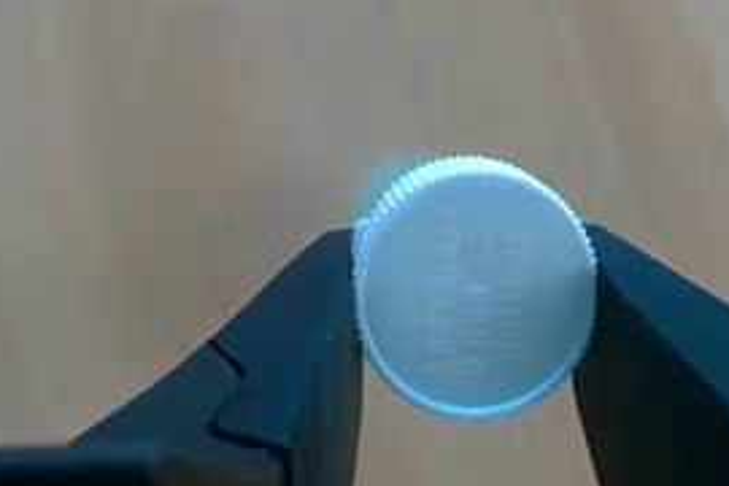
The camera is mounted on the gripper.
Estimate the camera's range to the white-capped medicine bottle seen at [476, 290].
92 millimetres
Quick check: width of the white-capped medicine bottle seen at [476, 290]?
25 millimetres
